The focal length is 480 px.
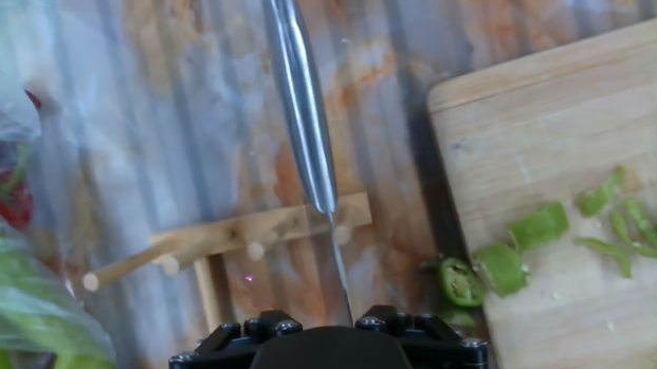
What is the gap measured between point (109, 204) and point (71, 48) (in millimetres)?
119

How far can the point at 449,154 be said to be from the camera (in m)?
0.312

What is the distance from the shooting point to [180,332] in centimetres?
35.8

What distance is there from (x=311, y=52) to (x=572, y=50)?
0.567ft

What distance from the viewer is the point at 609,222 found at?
0.301m

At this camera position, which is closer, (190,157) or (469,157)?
(469,157)

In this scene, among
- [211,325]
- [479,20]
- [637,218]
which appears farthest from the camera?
[211,325]

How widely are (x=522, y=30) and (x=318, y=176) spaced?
183 millimetres

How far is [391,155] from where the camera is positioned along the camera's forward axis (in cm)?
33.4

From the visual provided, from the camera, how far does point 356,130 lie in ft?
1.101

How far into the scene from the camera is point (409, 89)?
1.083 ft

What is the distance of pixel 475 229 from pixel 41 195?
0.319 m

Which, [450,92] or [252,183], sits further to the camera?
[252,183]

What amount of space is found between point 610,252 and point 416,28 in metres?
0.193

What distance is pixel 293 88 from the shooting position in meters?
0.242

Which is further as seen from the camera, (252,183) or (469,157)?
(252,183)

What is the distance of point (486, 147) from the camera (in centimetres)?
31.0

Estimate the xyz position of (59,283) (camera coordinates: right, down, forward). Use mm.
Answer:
(-188, 70, 337)

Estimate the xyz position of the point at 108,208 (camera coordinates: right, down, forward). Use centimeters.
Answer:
(-16.4, 1.8, 36.0)

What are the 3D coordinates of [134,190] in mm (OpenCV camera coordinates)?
(-143, 5, 357)

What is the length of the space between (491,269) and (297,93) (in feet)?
0.536

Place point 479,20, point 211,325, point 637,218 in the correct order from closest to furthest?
point 637,218
point 479,20
point 211,325

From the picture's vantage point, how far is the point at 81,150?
0.360 m
